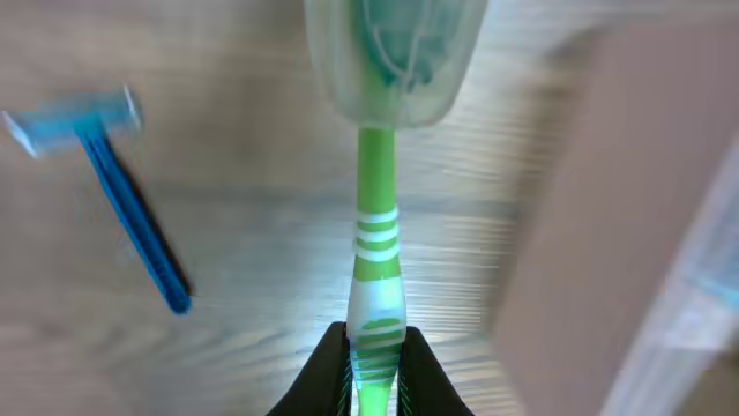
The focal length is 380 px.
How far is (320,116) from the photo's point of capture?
173mm

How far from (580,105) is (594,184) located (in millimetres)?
42

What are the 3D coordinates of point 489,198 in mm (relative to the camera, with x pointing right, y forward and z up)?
(62, 197, 6)

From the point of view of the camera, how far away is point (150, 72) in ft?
0.523

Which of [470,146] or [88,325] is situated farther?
[88,325]

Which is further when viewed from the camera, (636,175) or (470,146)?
(470,146)

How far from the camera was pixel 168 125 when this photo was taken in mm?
169

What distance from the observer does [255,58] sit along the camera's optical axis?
161mm

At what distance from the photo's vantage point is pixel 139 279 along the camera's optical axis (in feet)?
0.655

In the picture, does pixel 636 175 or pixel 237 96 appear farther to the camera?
pixel 237 96

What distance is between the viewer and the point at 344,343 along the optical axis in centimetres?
8.1

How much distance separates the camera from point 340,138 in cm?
17.8

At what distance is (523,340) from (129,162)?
0.213m

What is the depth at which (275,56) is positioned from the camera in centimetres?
16.1

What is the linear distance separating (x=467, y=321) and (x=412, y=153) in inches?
4.48

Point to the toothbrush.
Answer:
(378, 250)

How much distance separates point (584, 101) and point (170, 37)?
185mm

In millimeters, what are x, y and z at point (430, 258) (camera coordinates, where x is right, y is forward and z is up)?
(33, 209, -27)
